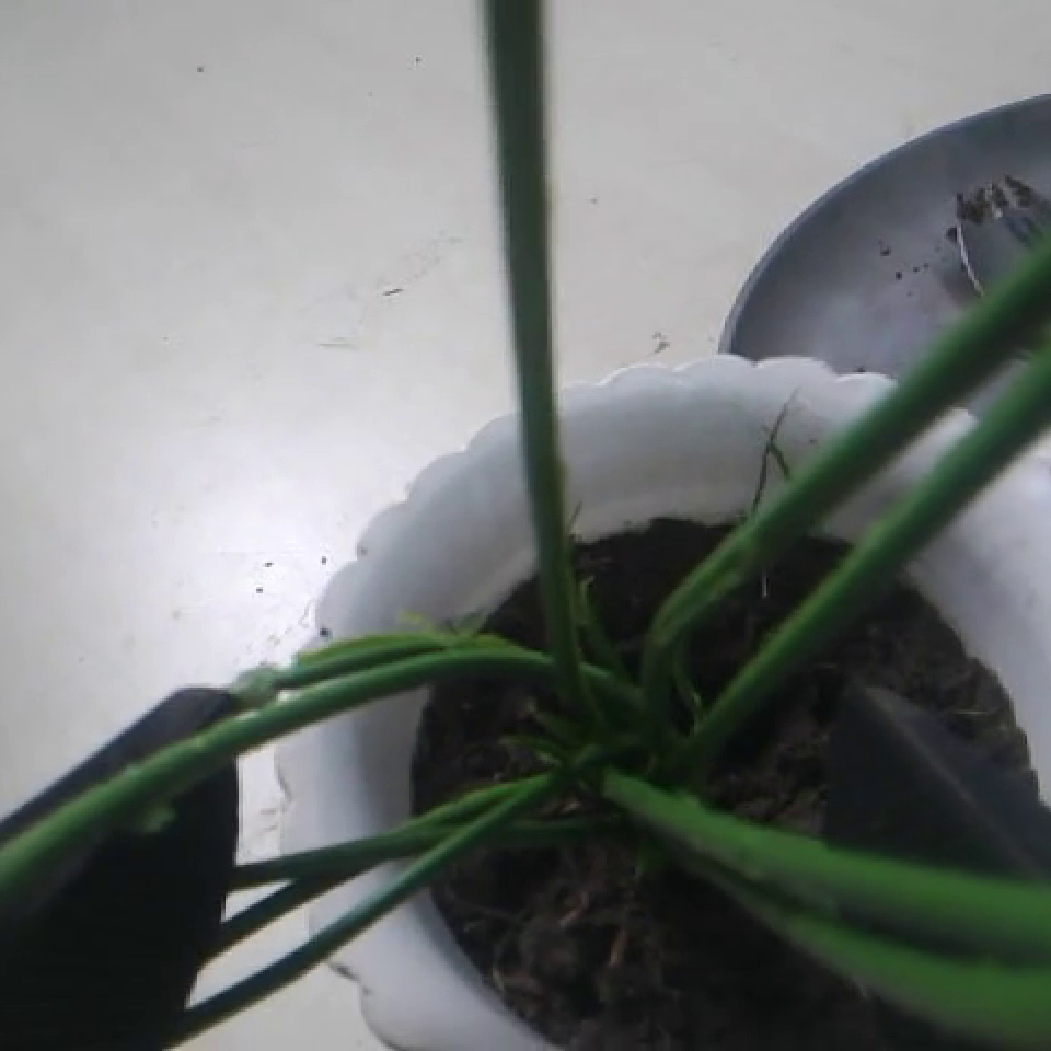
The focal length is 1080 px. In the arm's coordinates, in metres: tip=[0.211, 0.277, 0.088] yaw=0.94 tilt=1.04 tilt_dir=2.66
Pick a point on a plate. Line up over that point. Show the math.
Plate: pixel (857, 290)
Going straight down, the gripper lands at: (608, 900)
Offset right in the image ≈ 0.062 m
Offset up in the image ≈ 0.162 m
Image right, in the arm's axes = (cos(yaw), sin(yaw)) = (cos(0.94), sin(0.94)) = (0.590, 0.808)
Image up, in the arm's axes = (-sin(yaw), cos(yaw)) = (-0.808, 0.590)
Move = offset right × image right + offset up × image up = 0.062 × (0.590, 0.808) + 0.162 × (-0.808, 0.590) = (-0.094, 0.146) m
Goal = tip + move = (0.211, 0.277) + (-0.094, 0.146) = (0.117, 0.423) m
Distance to move = √((-0.094)² + 0.146²) = 0.174 m
Already lined up (within 0.02 m)? 0.174 ≥ 0.02, so no
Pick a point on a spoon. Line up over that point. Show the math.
Spoon: pixel (992, 241)
Going straight down, the gripper lands at: (608, 900)
Offset right in the image ≈ 0.095 m
Offset up in the image ≈ 0.165 m
Image right, in the arm's axes = (cos(yaw), sin(yaw)) = (cos(0.94), sin(0.94)) = (0.590, 0.808)
Image up, in the arm's axes = (-sin(yaw), cos(yaw)) = (-0.808, 0.590)
Move = offset right × image right + offset up × image up = 0.095 × (0.590, 0.808) + 0.165 × (-0.808, 0.590) = (-0.077, 0.174) m
Goal = tip + move = (0.211, 0.277) + (-0.077, 0.174) = (0.134, 0.451) m
Distance to move = √((-0.077)² + 0.174²) = 0.190 m
Already lined up (within 0.02 m)? 0.190 ≥ 0.02, so no
